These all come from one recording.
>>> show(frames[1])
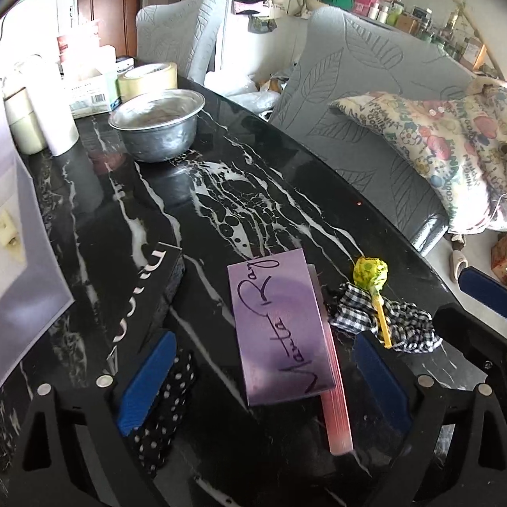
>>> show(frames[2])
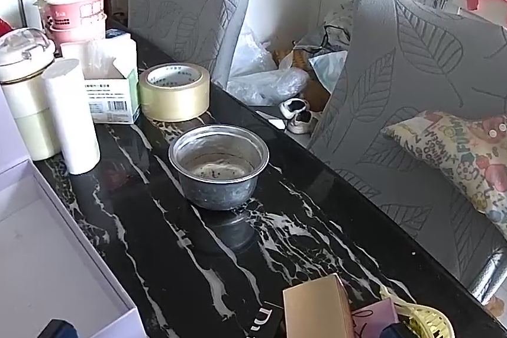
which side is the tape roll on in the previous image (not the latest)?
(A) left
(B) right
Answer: (A) left
